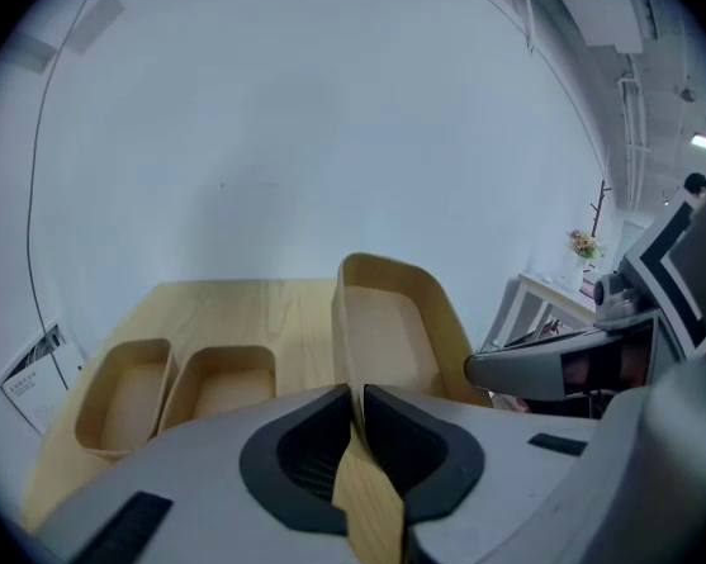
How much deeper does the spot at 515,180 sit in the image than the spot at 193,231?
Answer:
239 mm
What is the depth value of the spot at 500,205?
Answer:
654 mm
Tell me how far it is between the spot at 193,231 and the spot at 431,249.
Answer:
706 mm
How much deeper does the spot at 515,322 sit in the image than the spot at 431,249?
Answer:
245 mm
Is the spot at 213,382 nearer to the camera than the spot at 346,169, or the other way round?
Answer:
The spot at 213,382
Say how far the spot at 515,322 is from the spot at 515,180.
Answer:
751 mm
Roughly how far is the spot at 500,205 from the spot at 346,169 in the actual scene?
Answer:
663 mm
